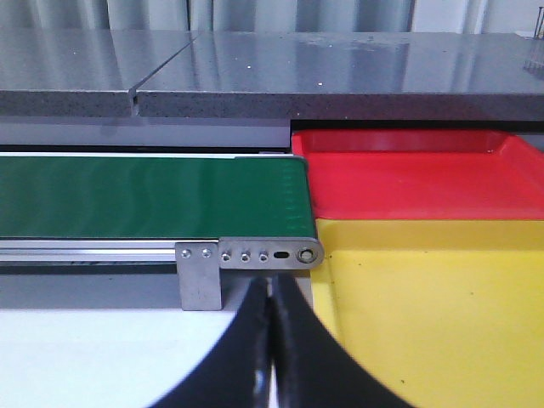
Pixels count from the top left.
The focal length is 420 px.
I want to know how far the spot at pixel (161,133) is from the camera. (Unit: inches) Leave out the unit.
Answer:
24.9
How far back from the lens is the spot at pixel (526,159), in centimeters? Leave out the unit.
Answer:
56.2
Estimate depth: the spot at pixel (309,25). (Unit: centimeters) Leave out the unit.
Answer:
116.7
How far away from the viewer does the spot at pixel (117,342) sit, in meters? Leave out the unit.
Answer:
0.321
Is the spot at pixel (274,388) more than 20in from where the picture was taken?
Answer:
no
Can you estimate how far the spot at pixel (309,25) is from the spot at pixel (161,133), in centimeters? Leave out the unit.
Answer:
70.9
